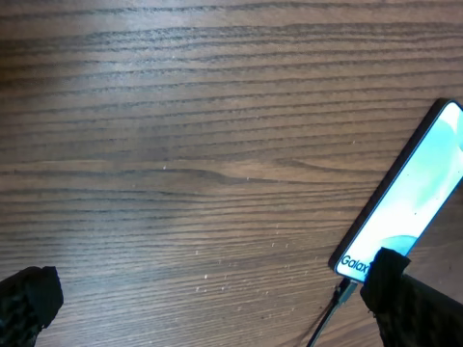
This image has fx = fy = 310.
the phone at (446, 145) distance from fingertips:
0.246 m
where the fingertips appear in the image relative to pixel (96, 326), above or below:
above
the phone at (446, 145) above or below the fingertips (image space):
above
